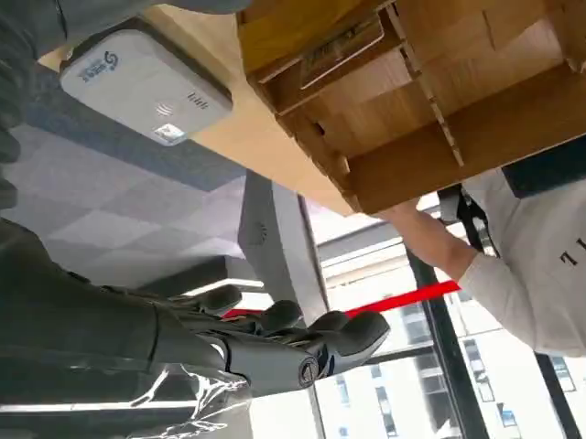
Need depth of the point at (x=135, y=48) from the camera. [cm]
27 centimeters
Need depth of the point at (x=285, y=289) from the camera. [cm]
144 centimeters
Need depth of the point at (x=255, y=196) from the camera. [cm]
160 centimeters
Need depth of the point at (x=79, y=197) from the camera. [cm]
204 centimeters
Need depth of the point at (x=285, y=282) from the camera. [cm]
144 centimeters
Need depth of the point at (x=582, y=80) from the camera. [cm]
30 centimeters
